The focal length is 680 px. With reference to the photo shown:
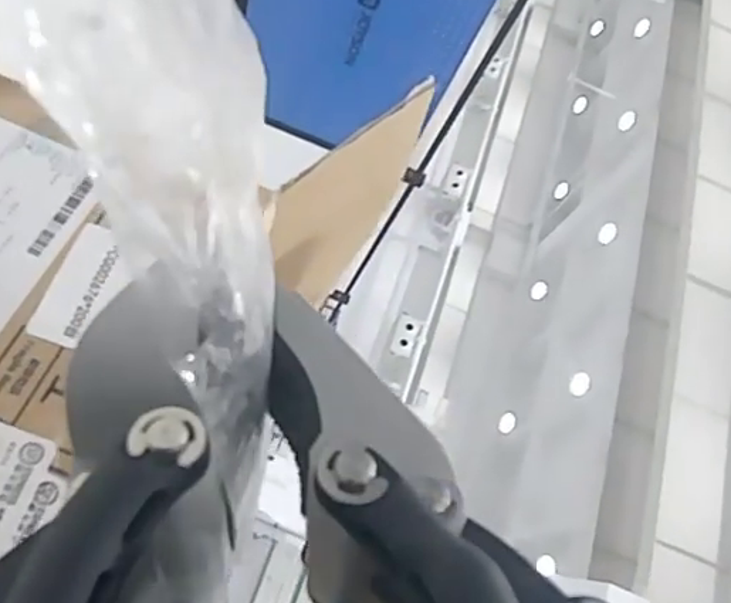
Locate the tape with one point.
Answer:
[129, 10]

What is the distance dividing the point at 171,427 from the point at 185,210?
33mm

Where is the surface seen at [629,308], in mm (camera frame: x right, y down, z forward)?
(2279, 61, 6319)

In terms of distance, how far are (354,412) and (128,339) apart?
39 millimetres

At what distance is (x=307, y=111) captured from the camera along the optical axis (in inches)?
125.76

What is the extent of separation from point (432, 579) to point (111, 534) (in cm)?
3.7

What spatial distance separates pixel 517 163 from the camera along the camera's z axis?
7345 mm

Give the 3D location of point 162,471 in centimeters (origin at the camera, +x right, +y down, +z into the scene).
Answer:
(-2.6, 2.2, 8.6)

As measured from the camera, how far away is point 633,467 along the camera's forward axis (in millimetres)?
6126

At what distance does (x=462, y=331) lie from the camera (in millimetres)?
7304

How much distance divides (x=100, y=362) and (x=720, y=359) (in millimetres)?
6547

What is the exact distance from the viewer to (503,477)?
706.8cm

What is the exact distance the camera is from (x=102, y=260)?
0.220 metres

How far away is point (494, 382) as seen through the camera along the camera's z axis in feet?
23.840

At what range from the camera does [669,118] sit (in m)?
6.669
